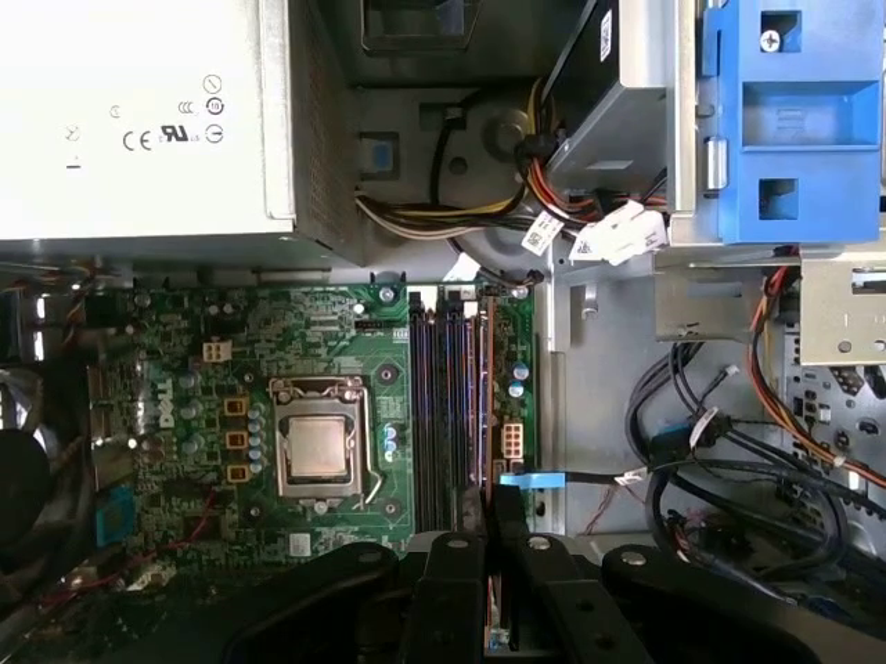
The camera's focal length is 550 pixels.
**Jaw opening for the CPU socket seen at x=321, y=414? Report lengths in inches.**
2.0 in

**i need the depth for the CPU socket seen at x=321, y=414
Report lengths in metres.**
0.295 m

